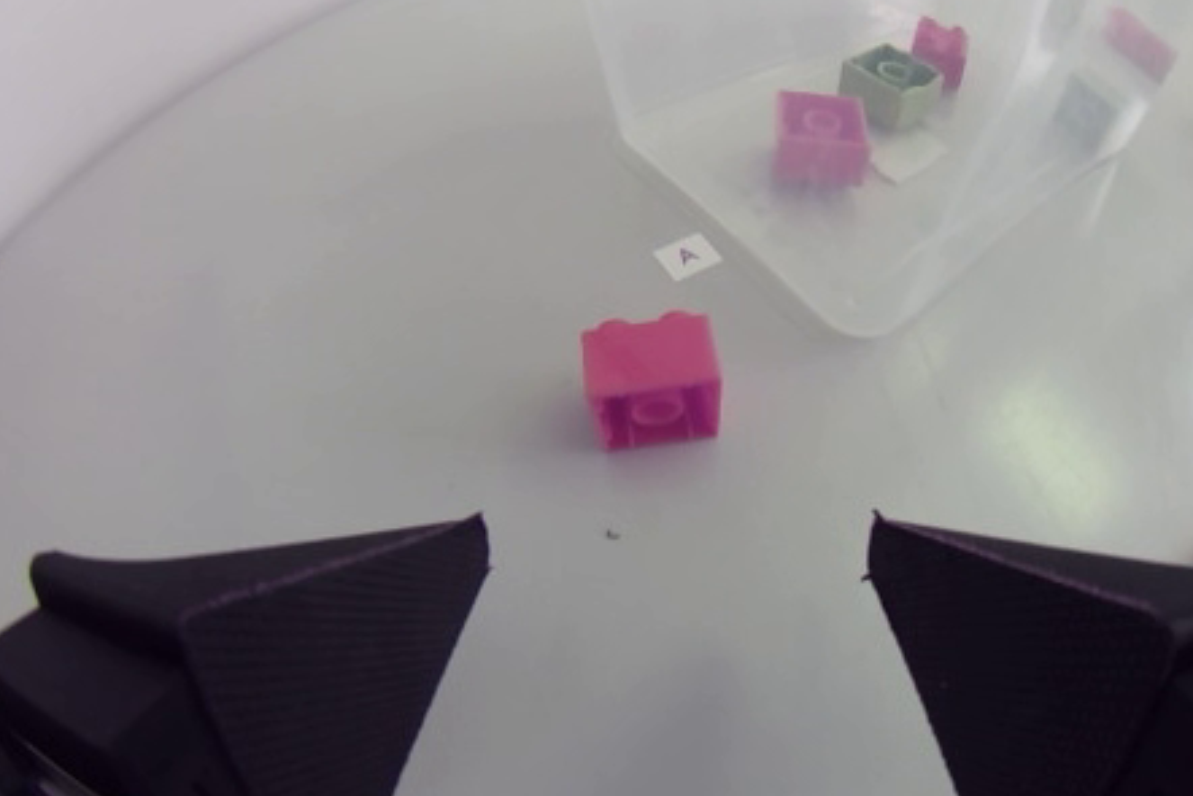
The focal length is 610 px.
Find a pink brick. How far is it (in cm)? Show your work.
Position in the image: (651, 365)
Opposite edges: (587, 388), (719, 370)
Size in the image = sqrt((719 - 587)^2 + (388 - 370)^2) = 133 px
Actual size ≈ 3.1 cm
Depth = focal length * actual size / size in the image = 610 * 3.1 / 133 = 14.2 cm
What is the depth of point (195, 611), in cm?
3.8
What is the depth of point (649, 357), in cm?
14.4
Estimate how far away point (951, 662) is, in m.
0.074
